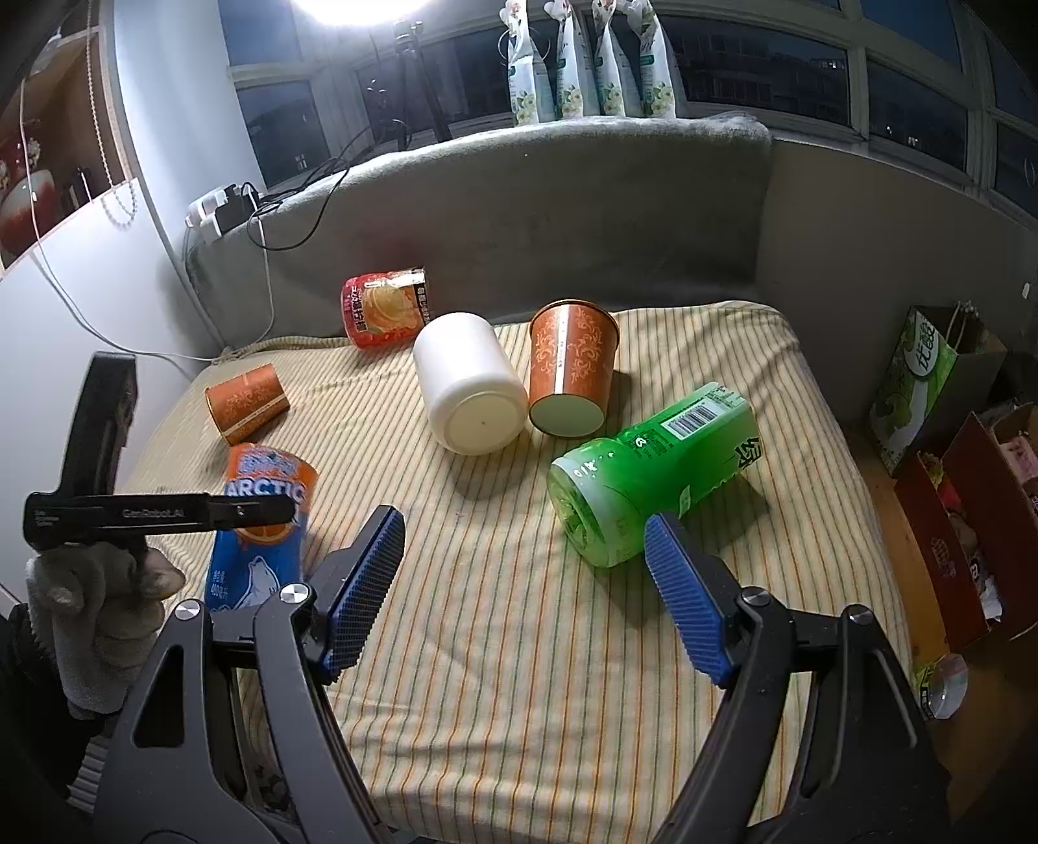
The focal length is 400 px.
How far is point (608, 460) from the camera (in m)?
0.19
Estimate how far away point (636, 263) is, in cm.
41.5
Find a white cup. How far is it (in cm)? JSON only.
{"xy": [471, 390], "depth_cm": 25.3}
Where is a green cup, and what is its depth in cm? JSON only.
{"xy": [649, 468], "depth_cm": 18.7}
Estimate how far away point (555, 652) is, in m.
0.18
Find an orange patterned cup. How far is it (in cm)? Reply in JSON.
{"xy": [571, 377], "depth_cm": 25.8}
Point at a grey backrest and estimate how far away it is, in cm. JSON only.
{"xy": [519, 215], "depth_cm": 39.5}
